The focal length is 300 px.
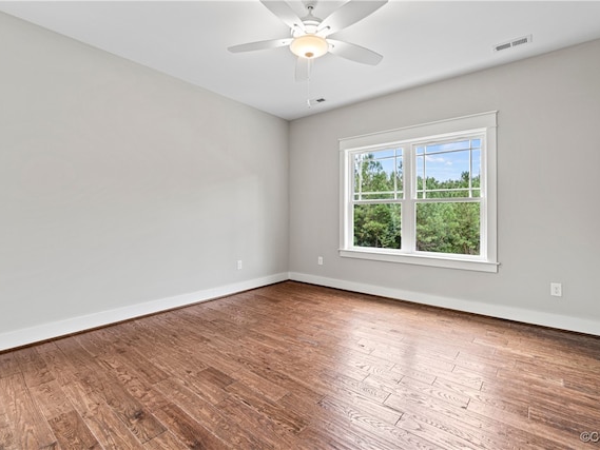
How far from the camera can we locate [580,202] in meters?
2.76

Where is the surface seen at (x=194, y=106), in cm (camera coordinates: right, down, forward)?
(-134, -151, 385)

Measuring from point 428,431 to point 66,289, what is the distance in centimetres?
318

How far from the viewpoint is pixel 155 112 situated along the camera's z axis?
3.49 metres

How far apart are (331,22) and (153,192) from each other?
2.58m

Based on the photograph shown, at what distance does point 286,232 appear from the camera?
5225 mm

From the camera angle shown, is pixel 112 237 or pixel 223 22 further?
pixel 112 237

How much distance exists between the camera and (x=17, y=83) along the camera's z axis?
2590 mm

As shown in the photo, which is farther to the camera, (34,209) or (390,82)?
(390,82)

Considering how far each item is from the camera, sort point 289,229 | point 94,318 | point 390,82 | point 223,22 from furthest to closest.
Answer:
point 289,229 > point 390,82 > point 94,318 > point 223,22

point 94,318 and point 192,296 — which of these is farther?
point 192,296

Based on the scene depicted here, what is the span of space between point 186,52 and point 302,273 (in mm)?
3500

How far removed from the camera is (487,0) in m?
2.22

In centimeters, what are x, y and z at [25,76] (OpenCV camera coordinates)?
(-236, -128, 263)

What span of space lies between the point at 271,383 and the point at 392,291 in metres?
2.47

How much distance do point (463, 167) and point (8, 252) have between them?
182 inches

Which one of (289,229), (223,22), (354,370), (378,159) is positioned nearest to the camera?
(354,370)

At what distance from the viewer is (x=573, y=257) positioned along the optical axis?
9.20 feet

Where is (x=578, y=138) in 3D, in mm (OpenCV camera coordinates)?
(2668, -828, 2761)

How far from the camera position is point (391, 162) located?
4.18 metres

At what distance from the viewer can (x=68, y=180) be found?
2.85 m

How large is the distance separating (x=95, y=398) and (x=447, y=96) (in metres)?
4.37

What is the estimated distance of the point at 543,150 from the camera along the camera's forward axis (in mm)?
2933
